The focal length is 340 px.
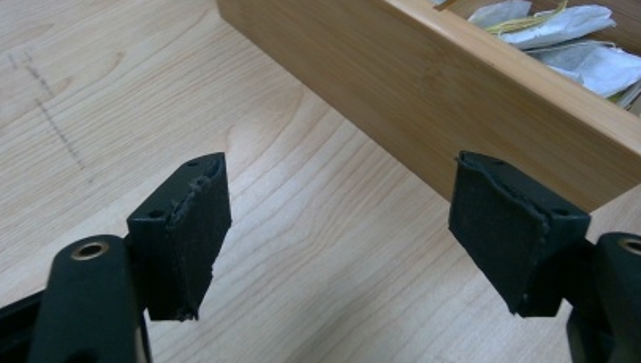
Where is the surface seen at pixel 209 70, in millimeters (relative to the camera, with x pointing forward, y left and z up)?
(207, 67, 67)

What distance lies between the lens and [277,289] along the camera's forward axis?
14.4 cm

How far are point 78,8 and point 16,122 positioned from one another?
0.329ft

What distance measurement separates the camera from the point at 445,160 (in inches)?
5.87

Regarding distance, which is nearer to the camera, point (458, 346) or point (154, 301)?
point (154, 301)

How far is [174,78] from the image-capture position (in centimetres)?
20.3

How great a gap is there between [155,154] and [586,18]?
0.20 metres

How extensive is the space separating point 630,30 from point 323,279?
0.521ft

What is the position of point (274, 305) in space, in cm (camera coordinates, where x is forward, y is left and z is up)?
(14.1, 1.9, -5.1)

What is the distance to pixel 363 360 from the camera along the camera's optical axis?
0.13 m

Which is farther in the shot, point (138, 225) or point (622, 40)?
point (622, 40)

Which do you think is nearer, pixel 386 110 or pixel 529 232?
pixel 529 232

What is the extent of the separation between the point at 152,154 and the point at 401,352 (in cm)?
14.9

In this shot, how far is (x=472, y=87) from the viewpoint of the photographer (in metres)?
0.12

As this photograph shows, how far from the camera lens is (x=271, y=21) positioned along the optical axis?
0.614ft

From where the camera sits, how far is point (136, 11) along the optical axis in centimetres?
23.5

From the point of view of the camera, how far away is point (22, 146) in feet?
0.58

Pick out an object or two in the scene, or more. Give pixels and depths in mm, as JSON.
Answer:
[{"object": "box wall", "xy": [458, 113], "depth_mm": 128}]
